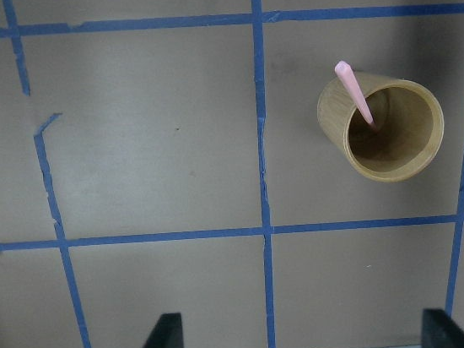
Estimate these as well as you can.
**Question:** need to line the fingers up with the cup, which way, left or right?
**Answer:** right

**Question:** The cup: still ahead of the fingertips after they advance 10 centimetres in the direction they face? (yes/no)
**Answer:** yes

